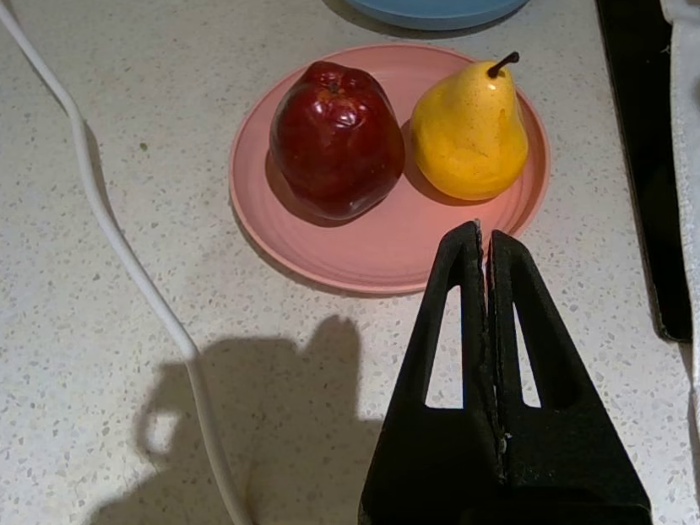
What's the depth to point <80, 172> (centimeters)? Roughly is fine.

approx. 37 cm

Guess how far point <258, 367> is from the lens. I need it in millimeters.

approx. 296 mm

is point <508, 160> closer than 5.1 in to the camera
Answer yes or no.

no

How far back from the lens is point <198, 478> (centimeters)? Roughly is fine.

approx. 27 cm

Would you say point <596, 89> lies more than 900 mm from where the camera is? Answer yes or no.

no

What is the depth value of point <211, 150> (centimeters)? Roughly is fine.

approx. 37 cm

